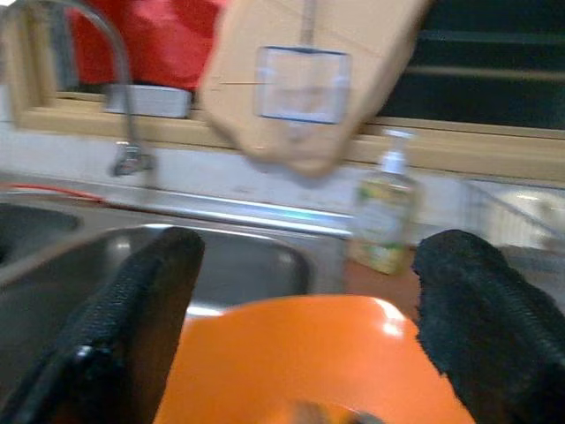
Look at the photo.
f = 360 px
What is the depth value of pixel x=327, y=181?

0.591 metres

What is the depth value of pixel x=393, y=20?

0.516 metres

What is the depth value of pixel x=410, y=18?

0.516 metres

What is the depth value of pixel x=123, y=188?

0.670 metres

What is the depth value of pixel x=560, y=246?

0.415 metres

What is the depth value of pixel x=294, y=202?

0.614 metres

